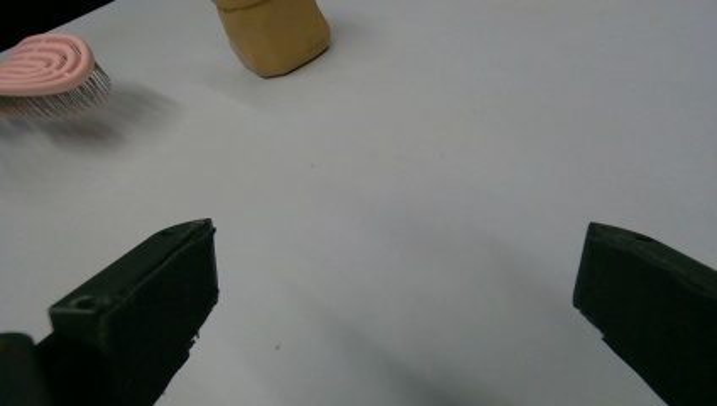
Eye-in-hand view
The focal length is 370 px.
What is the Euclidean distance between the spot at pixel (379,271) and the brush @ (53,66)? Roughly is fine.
roughly 280 mm

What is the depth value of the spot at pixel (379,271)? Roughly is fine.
About 171 mm from the camera.

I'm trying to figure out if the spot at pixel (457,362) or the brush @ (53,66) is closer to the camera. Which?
The spot at pixel (457,362), I think.

